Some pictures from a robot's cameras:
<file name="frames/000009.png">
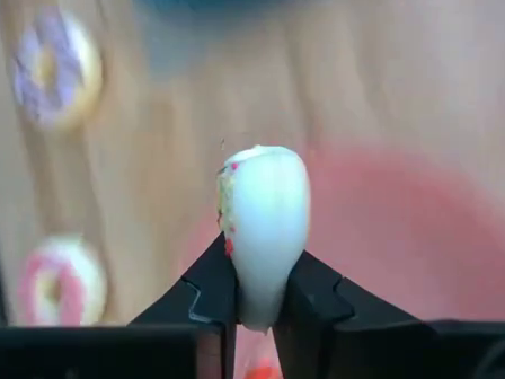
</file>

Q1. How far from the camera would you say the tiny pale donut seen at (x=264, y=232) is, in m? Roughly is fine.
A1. 0.09 metres

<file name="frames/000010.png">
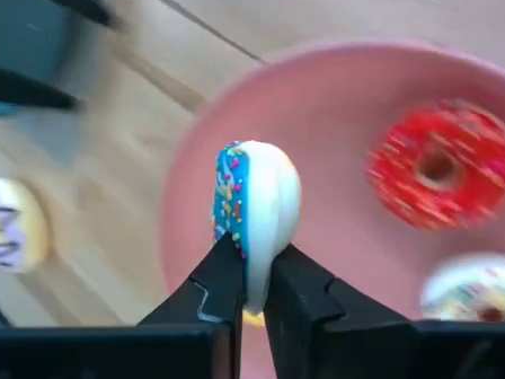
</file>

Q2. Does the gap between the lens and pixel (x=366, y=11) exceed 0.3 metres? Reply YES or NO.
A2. NO

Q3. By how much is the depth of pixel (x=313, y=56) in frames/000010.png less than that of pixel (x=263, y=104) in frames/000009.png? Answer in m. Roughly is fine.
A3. 0.09 metres

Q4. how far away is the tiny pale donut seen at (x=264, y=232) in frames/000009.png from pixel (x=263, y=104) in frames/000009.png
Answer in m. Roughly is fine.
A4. 0.17 metres

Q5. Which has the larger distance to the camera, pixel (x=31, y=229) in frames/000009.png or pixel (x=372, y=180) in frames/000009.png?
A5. Pixel (x=31, y=229) in frames/000009.png

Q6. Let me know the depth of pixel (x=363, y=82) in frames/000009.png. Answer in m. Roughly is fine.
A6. 0.22 metres

